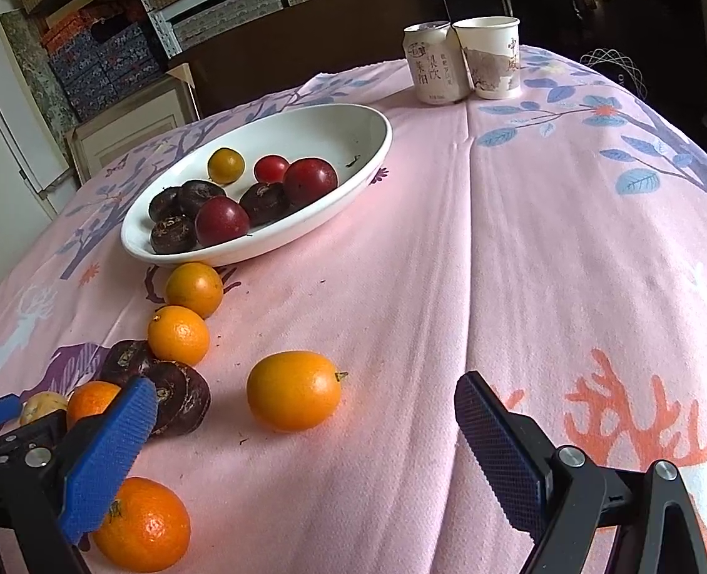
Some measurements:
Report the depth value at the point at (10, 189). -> In camera coordinates, the point at (10, 189) has a depth of 978 mm.
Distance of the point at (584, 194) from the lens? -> The point at (584, 194) sits 210 mm from the camera.
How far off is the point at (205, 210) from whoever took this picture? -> Along the camera's viewing axis, the point at (205, 210) is 246 mm out.
